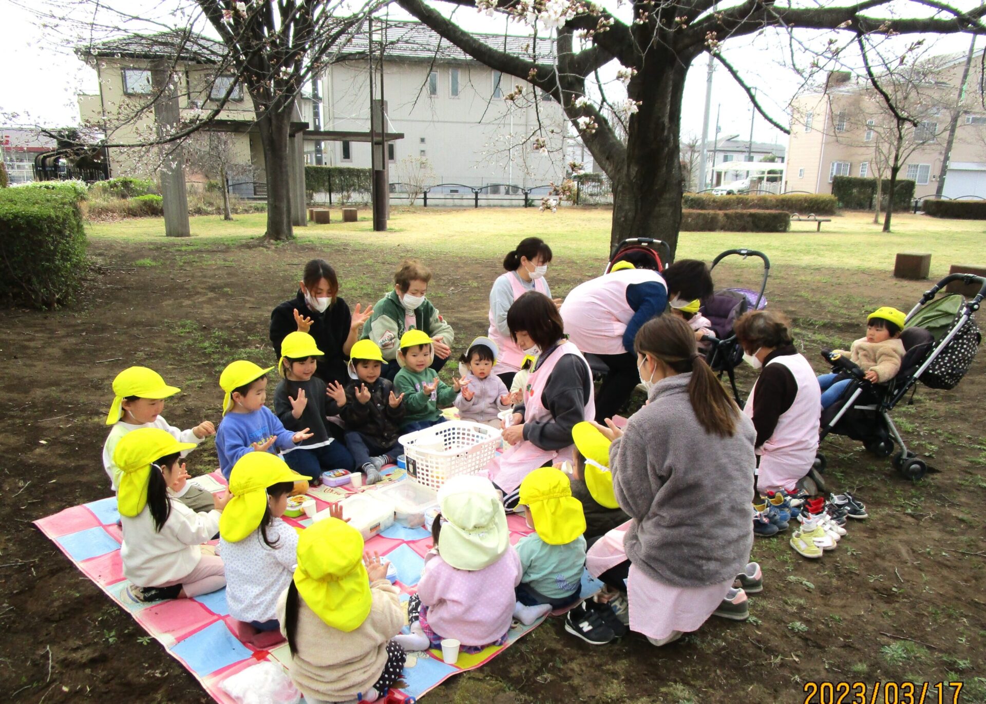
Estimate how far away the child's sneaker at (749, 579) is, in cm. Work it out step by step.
Edge pixels: (751, 561), (751, 593)
Real size across the view ≈ 15.3 cm
Size in pixels = 593 - 561 = 32 px
Focal length ≈ 620 px
Distance = focal length · real size / size in pixels = 620 · 15.3 / 32 = 296.4 cm
